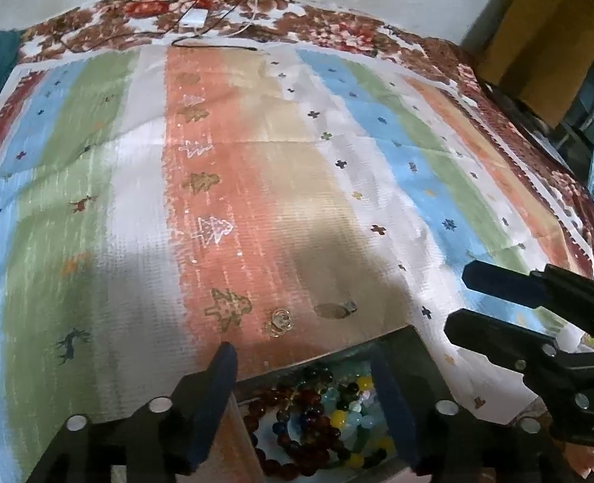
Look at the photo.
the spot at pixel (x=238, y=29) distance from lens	64.4 cm
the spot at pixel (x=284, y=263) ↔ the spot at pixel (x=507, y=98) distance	133.3 cm
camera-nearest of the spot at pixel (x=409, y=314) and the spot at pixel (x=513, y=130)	the spot at pixel (x=409, y=314)
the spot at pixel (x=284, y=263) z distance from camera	28.6 cm
